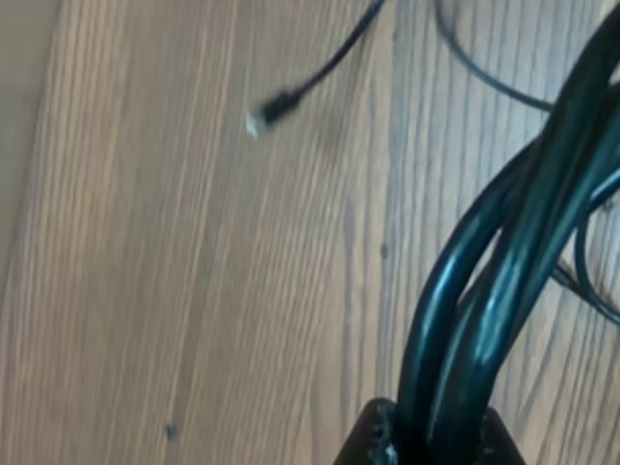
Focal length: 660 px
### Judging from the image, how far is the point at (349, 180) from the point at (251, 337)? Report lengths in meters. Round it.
0.11

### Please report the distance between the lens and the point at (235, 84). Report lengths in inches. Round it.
16

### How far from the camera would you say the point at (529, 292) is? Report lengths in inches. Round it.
3

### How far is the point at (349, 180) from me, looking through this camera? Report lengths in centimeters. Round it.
38

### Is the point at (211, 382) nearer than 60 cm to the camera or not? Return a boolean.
true

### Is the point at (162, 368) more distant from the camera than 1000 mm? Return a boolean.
false

